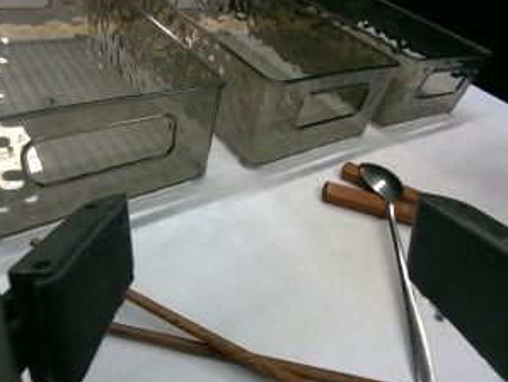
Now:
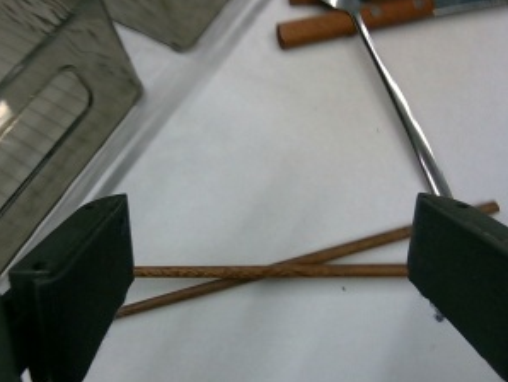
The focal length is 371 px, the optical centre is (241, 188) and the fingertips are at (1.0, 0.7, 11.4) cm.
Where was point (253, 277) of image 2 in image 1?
[222, 352]
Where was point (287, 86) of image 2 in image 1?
[316, 226]
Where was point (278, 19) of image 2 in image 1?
[329, 179]
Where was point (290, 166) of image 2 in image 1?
[294, 283]
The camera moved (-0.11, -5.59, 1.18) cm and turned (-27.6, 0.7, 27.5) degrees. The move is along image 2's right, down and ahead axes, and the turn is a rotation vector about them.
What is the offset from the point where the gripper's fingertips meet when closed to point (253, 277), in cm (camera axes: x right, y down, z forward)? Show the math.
In image 1: (222, 352)
Lens distortion: small
Without the rotation = (222, 352) rotated by (27.6, -0.7, -27.5) degrees = (250, 162)
Disparity in y = 162 - 277 = -115 px
Pixels from centre = 162 - 188 = -26 px
Depth = (focal length * move down - pixels from centre * move ahead) / disparity = (371 * (-5.59) - (-26) * 1.18) / (-115) = (-2073.89 - (-30.68)) / (-115) = -2043.21 / (-115) = 17.8 cm
Right of the camera = (x - centre x) * depth / focal length = (253 - 241) * 17.8 / 371 = 0.6 cm
Down from the camera = (y - centre y) * depth / focal length = (277 - 188) * 17.8 / 371 = 4.3 cm
From the fingertips = (right, down, depth) - fingertips = (0.6, 4.3, 17.8) - (1.0, 0.7, 11.4) = (-0.4, 3.6, 6.4) cm
Between the fingers? no
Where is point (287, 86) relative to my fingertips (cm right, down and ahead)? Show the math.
In image 1: (316, 226)
Lens distortion: small
Without the rotation = (316, 226) rotated by (27.6, -0.7, -27.5) degrees = (283, 4)
Disparity in y = 4 - 86 = -82 px
Pixels from centre = 4 - 188 = -184 px
Depth = (focal length * move down - pixels from centre * move ahead) / disparity = (371 * (-5.59) - (-184) * 1.18) / (-82) = (-2073.89 - (-217.12)) / (-82) = -1856.77 / (-82) = 22.6 cm
Right of the camera = (x - centre x) * depth / focal length = (287 - 241) * 22.6 / 371 = 2.8 cm
Down from the camera = (y - centre y) * depth / focal length = (86 - 188) * 22.6 / 371 = -6.2 cm
From the fingertips = (right, down, depth) - fingertips = (2.8, -6.2, 22.6) - (1.0, 0.7, 11.4) = (1.8, -6.9, 11.2) cm
Between the fingers? no
